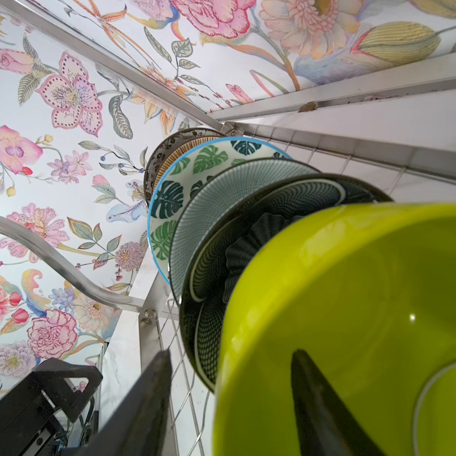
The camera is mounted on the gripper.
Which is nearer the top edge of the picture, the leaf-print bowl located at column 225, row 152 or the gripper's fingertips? The leaf-print bowl located at column 225, row 152.
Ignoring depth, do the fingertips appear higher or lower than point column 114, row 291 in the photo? Lower.
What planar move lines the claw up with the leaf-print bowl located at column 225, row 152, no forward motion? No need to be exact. Left by 0 cm, up by 5 cm.
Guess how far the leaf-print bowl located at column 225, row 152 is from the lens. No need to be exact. About 17 cm.
